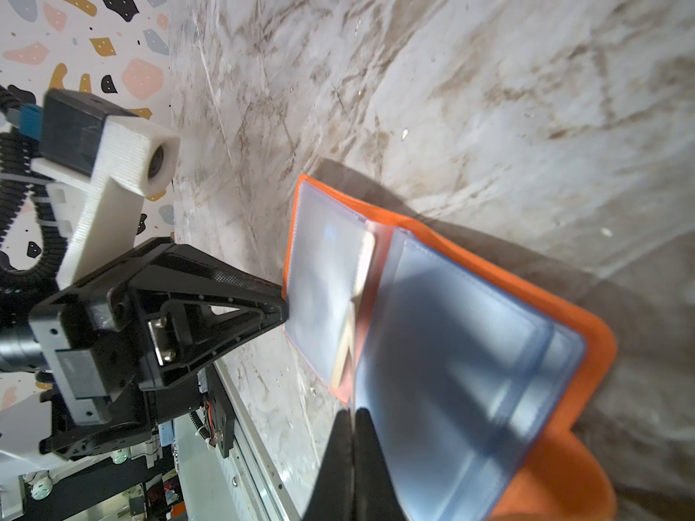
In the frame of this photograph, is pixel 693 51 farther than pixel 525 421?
No

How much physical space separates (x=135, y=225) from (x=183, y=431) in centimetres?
63.7

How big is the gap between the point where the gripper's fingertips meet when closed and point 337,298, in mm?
57

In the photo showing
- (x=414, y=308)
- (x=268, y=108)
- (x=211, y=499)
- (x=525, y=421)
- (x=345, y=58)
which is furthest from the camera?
(x=211, y=499)

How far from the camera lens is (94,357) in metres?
0.138

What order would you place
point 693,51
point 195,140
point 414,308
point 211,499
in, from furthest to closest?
point 211,499
point 195,140
point 414,308
point 693,51

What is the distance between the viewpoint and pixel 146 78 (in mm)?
504

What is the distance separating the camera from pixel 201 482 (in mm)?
521

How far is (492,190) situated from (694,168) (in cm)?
4.4

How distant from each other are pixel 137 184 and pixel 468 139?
5.89 inches

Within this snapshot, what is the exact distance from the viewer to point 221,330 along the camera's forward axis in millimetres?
189

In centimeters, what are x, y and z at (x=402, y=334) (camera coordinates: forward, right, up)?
(11.3, 2.1, -2.7)

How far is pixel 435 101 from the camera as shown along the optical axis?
108 millimetres

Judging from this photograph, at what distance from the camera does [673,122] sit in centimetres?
6.3

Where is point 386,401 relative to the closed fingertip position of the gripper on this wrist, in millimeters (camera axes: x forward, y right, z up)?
(27, 15, -5)

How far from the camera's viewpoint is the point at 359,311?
0.131 meters

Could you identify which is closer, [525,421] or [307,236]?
[525,421]

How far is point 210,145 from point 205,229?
101 mm

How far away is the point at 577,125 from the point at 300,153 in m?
0.145

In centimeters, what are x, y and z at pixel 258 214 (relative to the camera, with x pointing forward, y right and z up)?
(24.4, -7.3, 3.6)

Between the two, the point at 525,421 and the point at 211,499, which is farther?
the point at 211,499

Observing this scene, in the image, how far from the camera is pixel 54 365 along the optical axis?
0.137m

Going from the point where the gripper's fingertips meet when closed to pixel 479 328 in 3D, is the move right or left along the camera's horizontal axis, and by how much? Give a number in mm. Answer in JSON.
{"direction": "right", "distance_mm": 40}

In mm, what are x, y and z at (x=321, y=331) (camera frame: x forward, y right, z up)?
(155, -13, -35)

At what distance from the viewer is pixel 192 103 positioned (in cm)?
37.6

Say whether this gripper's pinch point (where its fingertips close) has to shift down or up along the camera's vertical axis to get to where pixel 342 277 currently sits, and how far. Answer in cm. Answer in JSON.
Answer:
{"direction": "up", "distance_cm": 4.2}

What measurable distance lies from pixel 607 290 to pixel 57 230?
9.34 inches
